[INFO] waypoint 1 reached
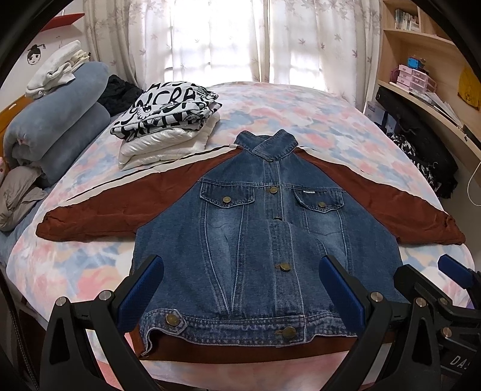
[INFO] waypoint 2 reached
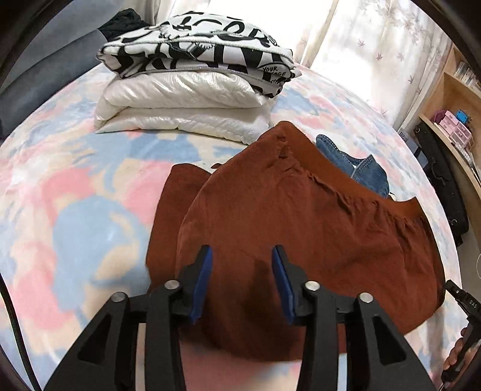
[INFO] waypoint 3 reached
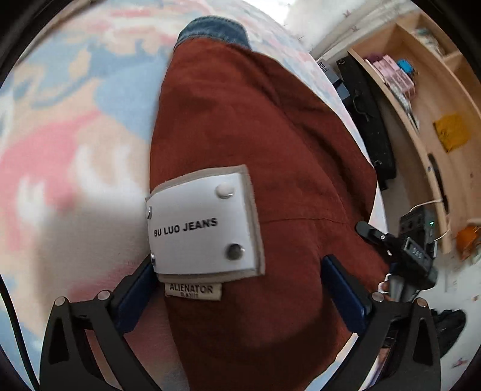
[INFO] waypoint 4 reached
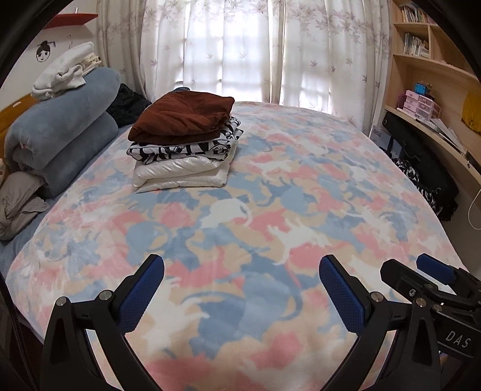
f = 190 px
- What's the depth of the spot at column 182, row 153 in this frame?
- Estimated at 448 mm.
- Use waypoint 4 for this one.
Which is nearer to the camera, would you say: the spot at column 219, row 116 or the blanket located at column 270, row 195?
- Should be the spot at column 219, row 116.
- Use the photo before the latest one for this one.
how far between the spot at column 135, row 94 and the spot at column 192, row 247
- roughly 113 mm
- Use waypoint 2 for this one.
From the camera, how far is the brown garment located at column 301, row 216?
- The depth is 180 mm.
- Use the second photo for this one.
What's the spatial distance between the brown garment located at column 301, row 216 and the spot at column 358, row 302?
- Estimated: 124 mm.
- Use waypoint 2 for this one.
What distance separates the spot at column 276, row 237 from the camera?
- I'd estimate 159 mm.
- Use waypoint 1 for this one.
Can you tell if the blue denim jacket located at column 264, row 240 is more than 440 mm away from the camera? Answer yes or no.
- no
